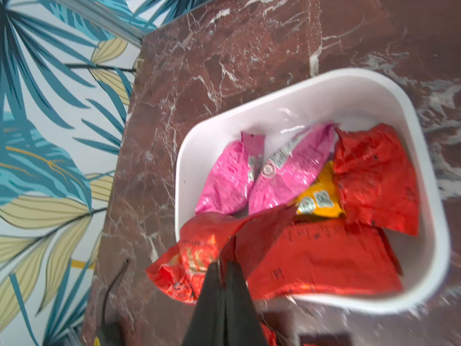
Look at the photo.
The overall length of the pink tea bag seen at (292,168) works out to 11 centimetres.
